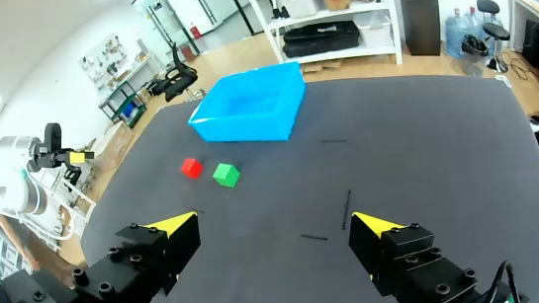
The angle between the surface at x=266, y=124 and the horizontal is 88°.
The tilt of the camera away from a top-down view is 47°.
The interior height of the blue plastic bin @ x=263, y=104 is 2.8 in.
